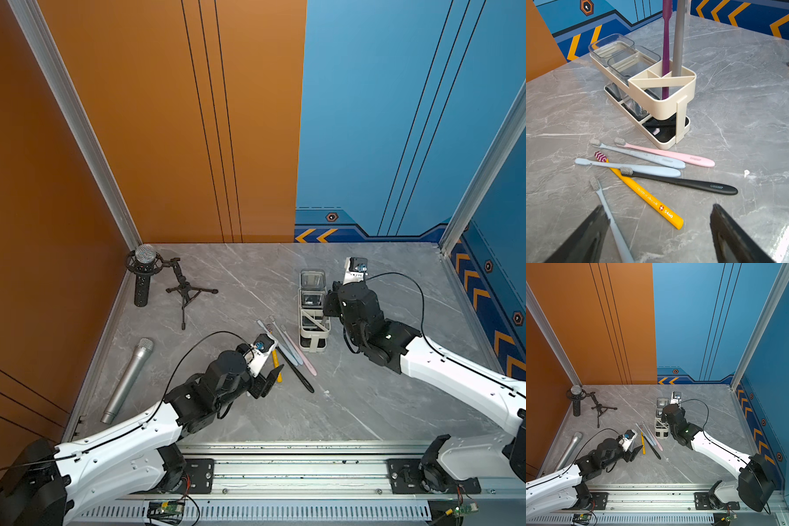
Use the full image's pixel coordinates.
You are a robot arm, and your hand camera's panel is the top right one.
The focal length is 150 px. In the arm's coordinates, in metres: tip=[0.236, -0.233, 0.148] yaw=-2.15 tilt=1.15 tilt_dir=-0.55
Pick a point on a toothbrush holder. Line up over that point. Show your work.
Toothbrush holder: pixel (680, 101)
Spot straight below the gripper: (665, 235)
Offset right in the image ≈ 0.028 m
Offset up in the image ≈ 0.136 m
Image right, in the arm's axes = (cos(yaw), sin(yaw)) = (cos(-2.15), sin(-2.15)) = (-0.547, -0.837)
Image up, in the arm's axes = (-sin(yaw), cos(yaw)) = (0.837, -0.547)
Move = offset right * image right + offset up * image up = 0.028 * (-0.547, -0.837) + 0.136 * (0.837, -0.547) = (0.099, -0.098) m
Target = tip + move = (0.236, -0.233) + (0.099, -0.098) = (0.335, -0.331) m
Length of the move = sqrt(0.099^2 + (-0.098)^2) = 0.139 m
Lined up already (within 0.02 m)? 0.139 >= 0.02, so no
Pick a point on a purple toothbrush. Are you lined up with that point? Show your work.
Purple toothbrush: pixel (666, 45)
Spot straight below the gripper: (665, 235)
Offset right in the image ≈ 0.011 m
Offset up in the image ≈ 0.212 m
Image right, in the arm's axes = (cos(yaw), sin(yaw)) = (cos(-2.15), sin(-2.15)) = (-0.547, -0.837)
Image up, in the arm's axes = (-sin(yaw), cos(yaw)) = (0.837, -0.547)
Move = offset right * image right + offset up * image up = 0.011 * (-0.547, -0.837) + 0.212 * (0.837, -0.547) = (0.171, -0.125) m
Target = tip + move = (0.236, -0.233) + (0.171, -0.125) = (0.407, -0.358) m
Length of the move = sqrt(0.171^2 + (-0.125)^2) = 0.212 m
Lined up (within 0.02 m)? 0.212 >= 0.02, so no
